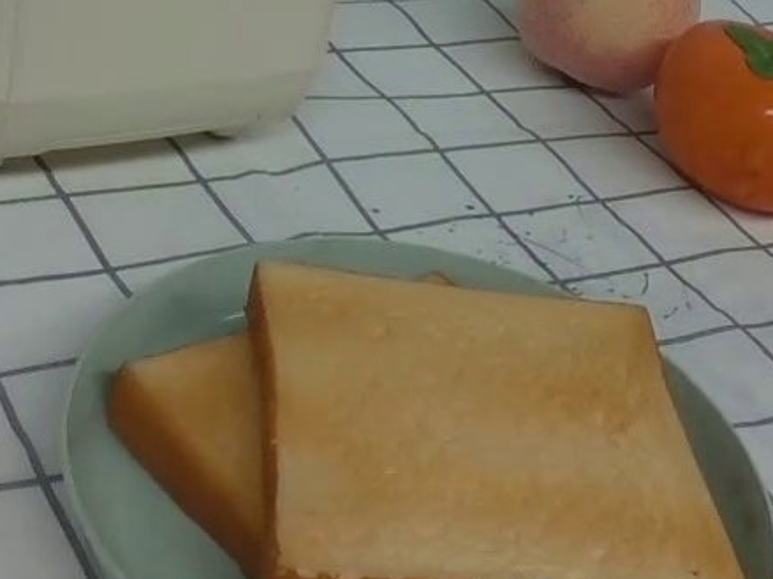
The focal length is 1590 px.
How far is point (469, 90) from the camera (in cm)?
64.3
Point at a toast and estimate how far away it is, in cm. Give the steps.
Pixel: (490, 502)
Edges: (264, 444), (700, 471)
Span in pixels = sqrt((700 - 264)^2 + (471 - 444)^2) = 437 px
True span ≈ 11.3 cm
Distance = focal length * true span / span in pixels = 1590 * 11.3 / 437 = 41.1 cm
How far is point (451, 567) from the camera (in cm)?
35.3
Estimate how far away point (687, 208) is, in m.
0.605
